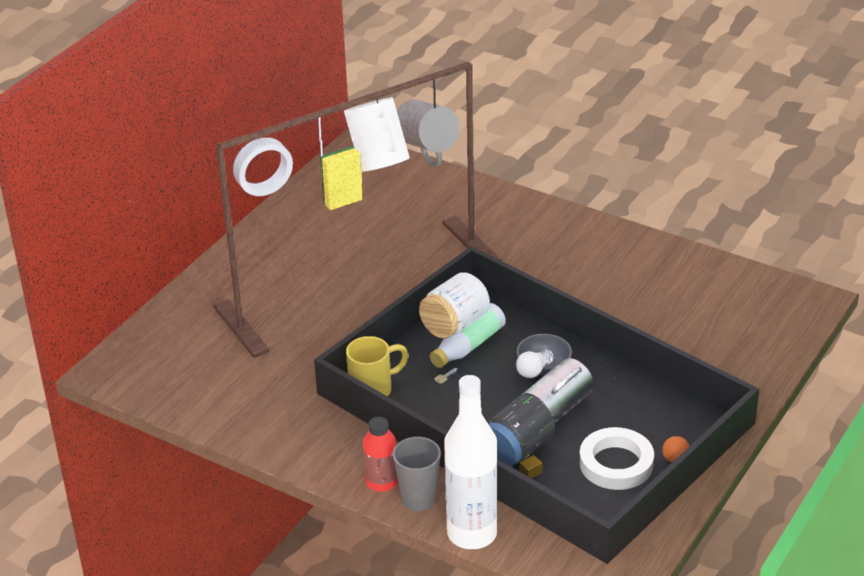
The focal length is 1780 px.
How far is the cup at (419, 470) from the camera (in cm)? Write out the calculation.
True size ~ 11.1 cm
Edges: (413, 438), (427, 508)
Size in the image = sqrt((427 - 413)**2 + (508 - 438)**2) = 71 px
Distance = focal length * true size / size in the image = 1780 * 11.1 / 71 = 278.3 cm
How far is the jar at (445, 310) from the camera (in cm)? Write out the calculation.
True size ~ 11.9 cm
Edges: (424, 325), (483, 286)
Size in the image = sqrt((483 - 424)**2 + (325 - 286)**2) = 71 px
Distance = focal length * true size / size in the image = 1780 * 11.9 / 71 = 298.3 cm
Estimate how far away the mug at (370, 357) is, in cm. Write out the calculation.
True size ~ 9.6 cm
Edges: (348, 345), (397, 372)
Size in the image = sqrt((397 - 348)**2 + (372 - 345)**2) = 56 px
Distance = focal length * true size / size in the image = 1780 * 9.6 / 56 = 305.1 cm
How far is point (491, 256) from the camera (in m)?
3.132
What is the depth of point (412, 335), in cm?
308.1
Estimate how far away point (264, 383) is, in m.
2.996
